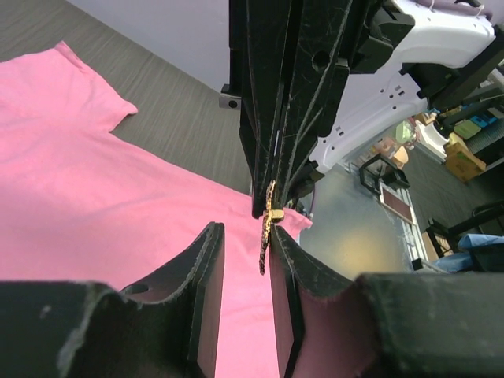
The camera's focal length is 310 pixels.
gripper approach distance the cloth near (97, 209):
18 cm
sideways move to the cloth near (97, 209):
left by 21 cm
